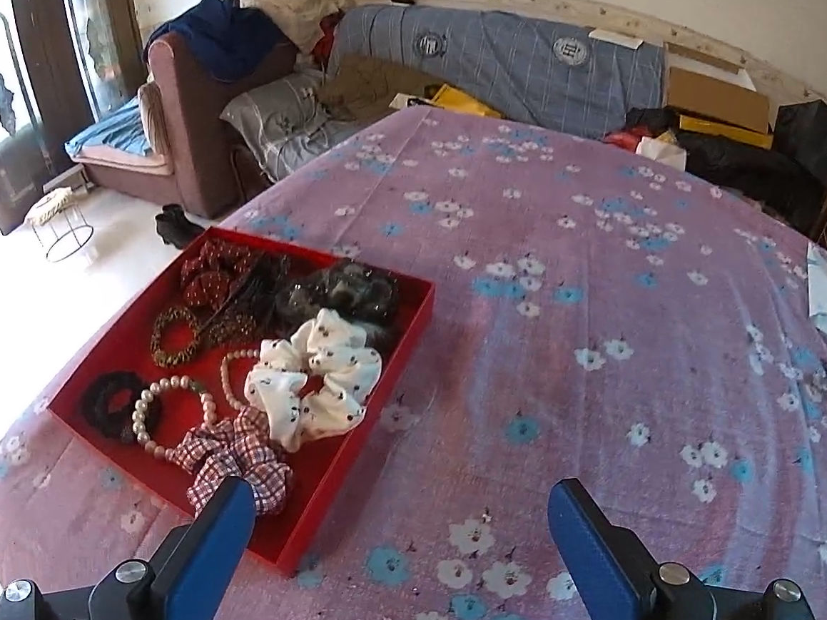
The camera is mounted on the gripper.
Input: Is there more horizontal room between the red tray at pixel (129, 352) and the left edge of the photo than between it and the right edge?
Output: No.
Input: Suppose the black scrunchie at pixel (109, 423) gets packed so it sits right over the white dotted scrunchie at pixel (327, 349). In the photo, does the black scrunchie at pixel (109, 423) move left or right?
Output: Right.
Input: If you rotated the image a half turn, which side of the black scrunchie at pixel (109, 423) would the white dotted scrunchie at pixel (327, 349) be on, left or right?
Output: Left.
